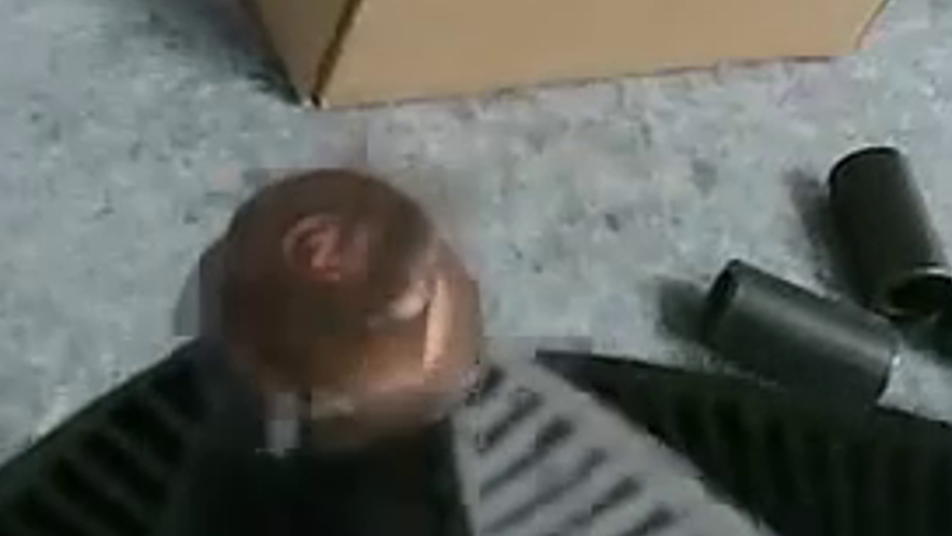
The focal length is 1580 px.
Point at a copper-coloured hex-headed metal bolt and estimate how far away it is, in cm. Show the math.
Position in the image: (334, 296)
Edge pixels: (246, 201), (443, 418)
Span in pixels = √((443 - 246)² + (418 - 201)²) = 293 px
True span ≈ 2.0 cm
Depth = focal length · true span / span in pixels = 1580 · 2.0 / 293 = 10.8 cm
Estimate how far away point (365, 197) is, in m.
0.107
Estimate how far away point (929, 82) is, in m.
0.385
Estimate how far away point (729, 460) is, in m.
0.133
